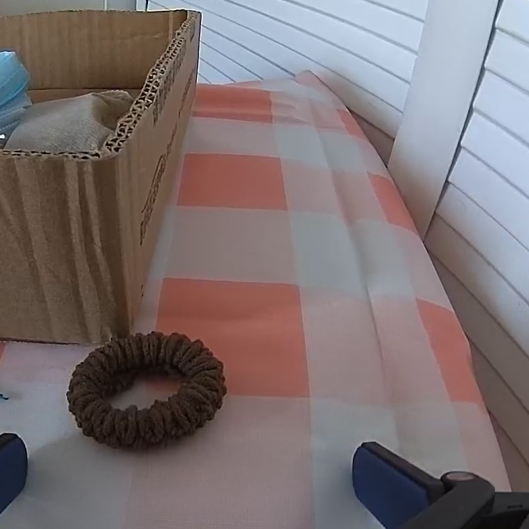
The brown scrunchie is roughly 49 mm across.
